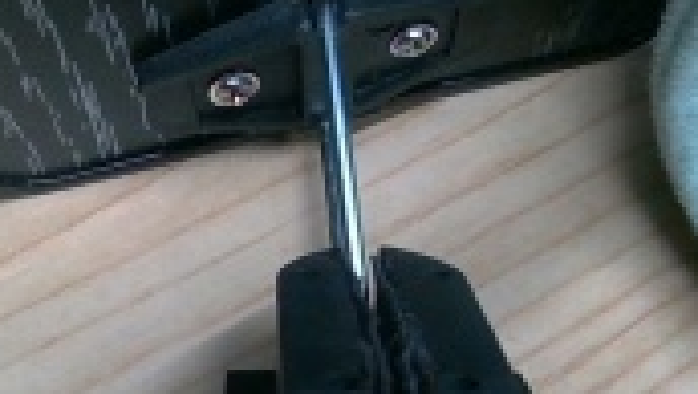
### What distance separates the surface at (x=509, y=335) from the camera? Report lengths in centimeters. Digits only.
11.7

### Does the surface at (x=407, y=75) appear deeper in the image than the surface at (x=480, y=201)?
No

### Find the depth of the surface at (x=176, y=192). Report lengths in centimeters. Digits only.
12.9

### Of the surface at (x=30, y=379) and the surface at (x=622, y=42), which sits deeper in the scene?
surface at (x=622, y=42)

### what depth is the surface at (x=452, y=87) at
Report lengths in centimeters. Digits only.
13.9

